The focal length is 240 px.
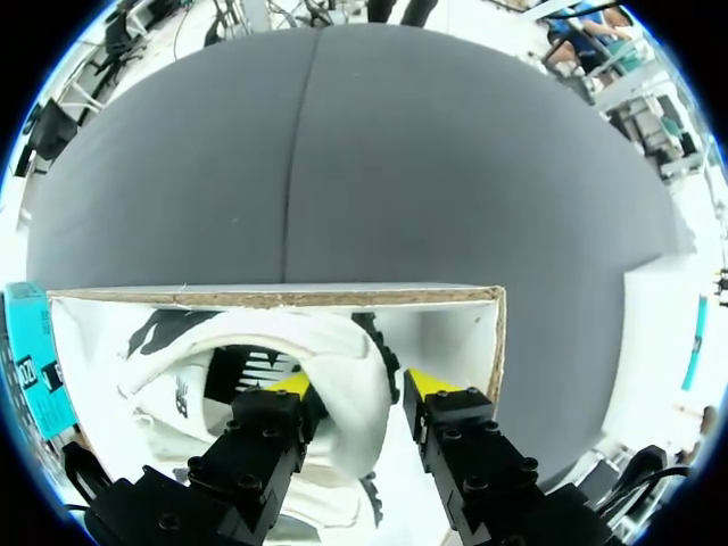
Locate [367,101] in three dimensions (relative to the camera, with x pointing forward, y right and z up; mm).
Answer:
(182, 2, 169)

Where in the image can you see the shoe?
[342,354]

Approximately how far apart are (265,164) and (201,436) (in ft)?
0.676

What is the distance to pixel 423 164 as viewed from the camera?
0.186m

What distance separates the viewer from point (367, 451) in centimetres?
8.8

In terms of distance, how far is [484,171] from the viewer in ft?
0.624

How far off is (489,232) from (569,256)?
121 mm

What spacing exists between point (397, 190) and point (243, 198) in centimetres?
12.9

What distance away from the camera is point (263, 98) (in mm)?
175

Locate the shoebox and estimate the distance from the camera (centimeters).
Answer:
(274, 298), 7.9 centimeters

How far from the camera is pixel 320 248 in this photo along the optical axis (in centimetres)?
18.1

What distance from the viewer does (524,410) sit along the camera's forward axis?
196mm

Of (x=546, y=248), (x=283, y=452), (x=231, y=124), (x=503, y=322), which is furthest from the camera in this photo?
(x=546, y=248)

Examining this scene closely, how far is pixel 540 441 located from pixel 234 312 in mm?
369

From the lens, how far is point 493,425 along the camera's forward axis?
2.72 inches

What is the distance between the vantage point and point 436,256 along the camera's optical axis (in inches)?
7.36

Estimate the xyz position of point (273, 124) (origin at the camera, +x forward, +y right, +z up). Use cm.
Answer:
(17.7, -8.5, 14.4)

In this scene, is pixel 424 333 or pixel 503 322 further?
pixel 424 333

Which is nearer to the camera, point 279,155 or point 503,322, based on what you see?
point 503,322
